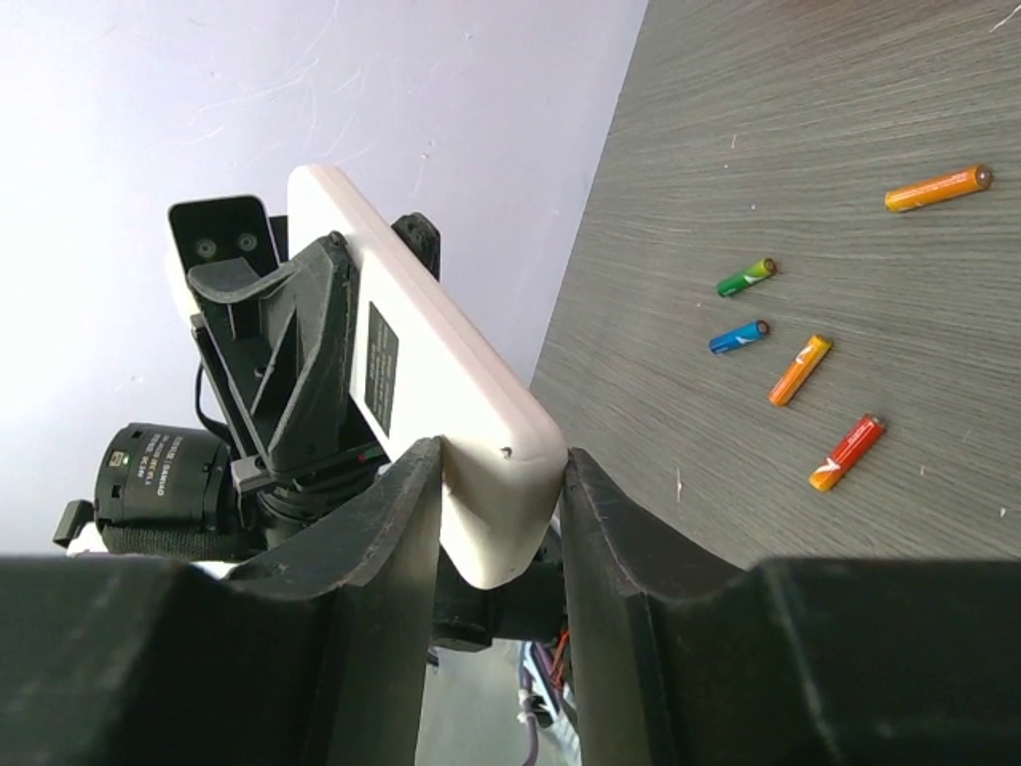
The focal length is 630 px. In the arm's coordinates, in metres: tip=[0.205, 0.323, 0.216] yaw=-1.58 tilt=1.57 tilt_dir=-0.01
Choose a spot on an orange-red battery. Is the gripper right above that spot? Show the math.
Orange-red battery: pixel (870, 426)
Spot straight below the gripper: (501, 457)
Offset right in the image ~ -0.028 m (as if seen from straight overhead; perspective puts the point's pixel right of the landing spot)
Offset up in the image ~ 0.081 m
Image right, in the arm's axes = (cos(yaw), sin(yaw)) = (cos(-1.58), sin(-1.58)) = (-0.009, -1.000)
Image up, in the arm's axes = (-sin(yaw), cos(yaw)) = (1.000, -0.009)
Move = offset right * image right + offset up * image up = -0.028 * (-0.009, -1.000) + 0.081 * (1.000, -0.009) = (0.081, 0.027) m
New position = tip + move = (0.205, 0.323) + (0.081, 0.027) = (0.286, 0.350) m
Length of the move = sqrt(0.081**2 + 0.027**2) = 0.085 m
Lined up (within 0.02 m)? 0.085 >= 0.02, so no
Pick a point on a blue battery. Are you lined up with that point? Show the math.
Blue battery: pixel (753, 331)
Spot straight below the gripper: (501, 457)
Offset right in the image ~ -0.067 m (as if seen from straight overhead; perspective puts the point's pixel right of the landing spot)
Offset up in the image ~ 0.172 m
Image right, in the arm's axes = (cos(yaw), sin(yaw)) = (cos(-1.58), sin(-1.58)) = (-0.009, -1.000)
Image up, in the arm's axes = (-sin(yaw), cos(yaw)) = (1.000, -0.009)
Move = offset right * image right + offset up * image up = -0.067 * (-0.009, -1.000) + 0.172 * (1.000, -0.009) = (0.173, 0.065) m
New position = tip + move = (0.205, 0.323) + (0.173, 0.065) = (0.378, 0.388) m
Length of the move = sqrt(0.173**2 + 0.065**2) = 0.185 m
Lined up (within 0.02 m)? 0.185 >= 0.02, so no
